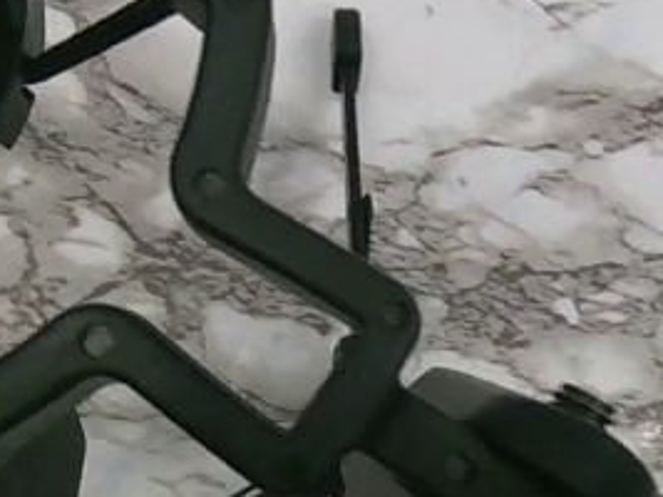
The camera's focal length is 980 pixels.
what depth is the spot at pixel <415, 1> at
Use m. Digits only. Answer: 0.283
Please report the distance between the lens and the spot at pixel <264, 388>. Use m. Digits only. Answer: 0.262
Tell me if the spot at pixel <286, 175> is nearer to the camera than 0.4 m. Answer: yes
